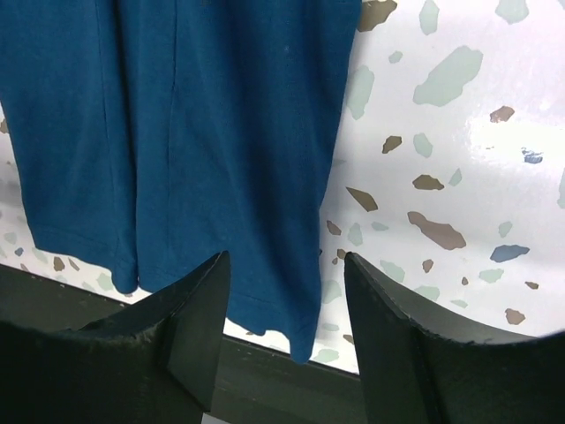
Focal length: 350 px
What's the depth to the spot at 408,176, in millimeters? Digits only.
161
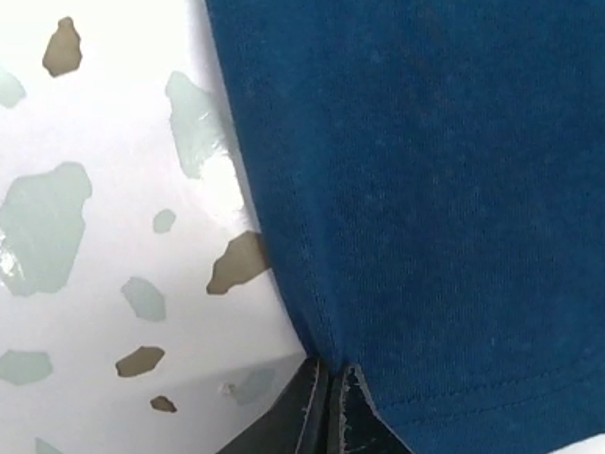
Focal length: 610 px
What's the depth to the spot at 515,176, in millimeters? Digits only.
148
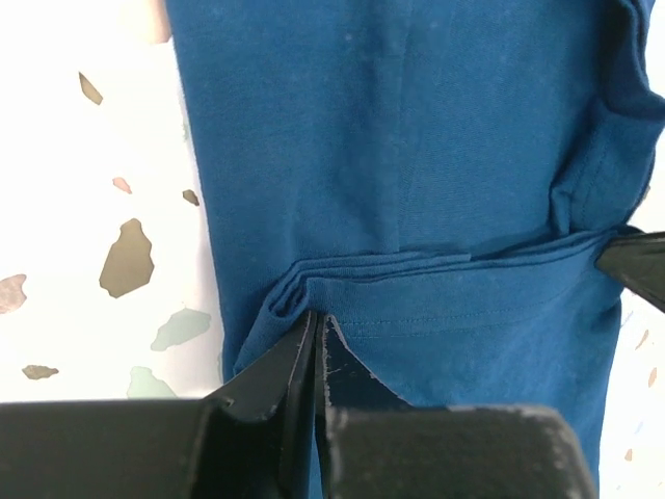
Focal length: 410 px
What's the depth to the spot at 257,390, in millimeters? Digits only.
78
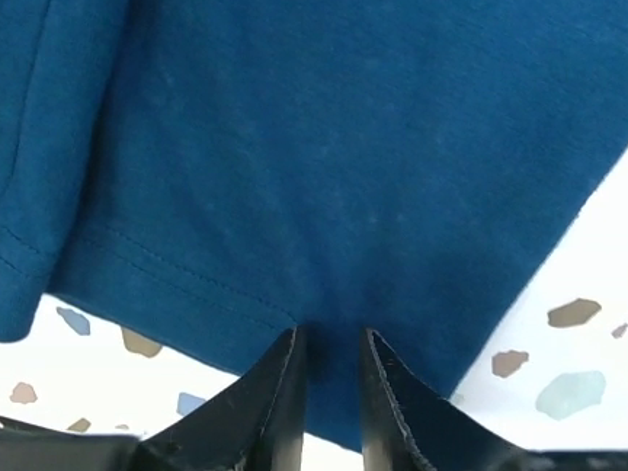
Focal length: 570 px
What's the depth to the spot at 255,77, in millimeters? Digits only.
133
